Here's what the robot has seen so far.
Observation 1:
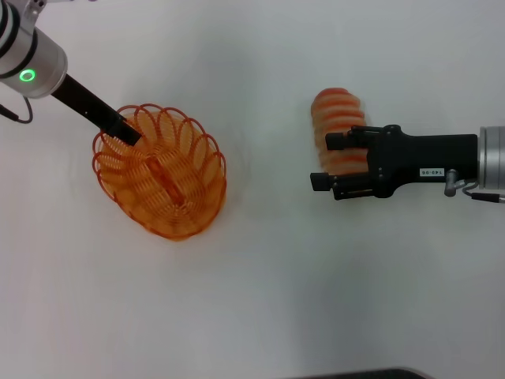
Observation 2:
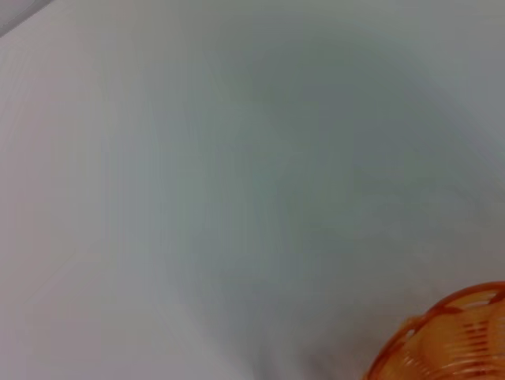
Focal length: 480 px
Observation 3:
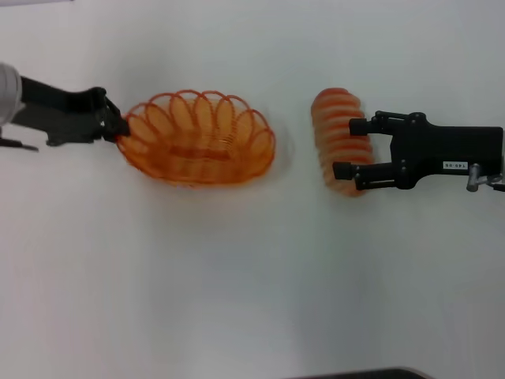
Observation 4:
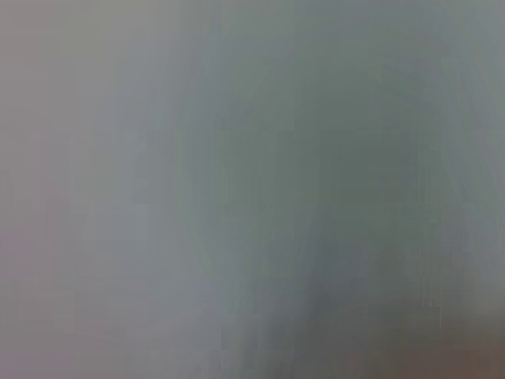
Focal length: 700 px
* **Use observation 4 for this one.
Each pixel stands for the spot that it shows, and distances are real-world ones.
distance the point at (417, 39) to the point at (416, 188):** 2.5 inches.
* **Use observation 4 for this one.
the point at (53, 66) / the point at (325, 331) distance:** 4.6 inches.
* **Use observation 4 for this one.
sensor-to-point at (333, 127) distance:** 9.7 inches.
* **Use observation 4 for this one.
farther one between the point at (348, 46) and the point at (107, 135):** The point at (348, 46).
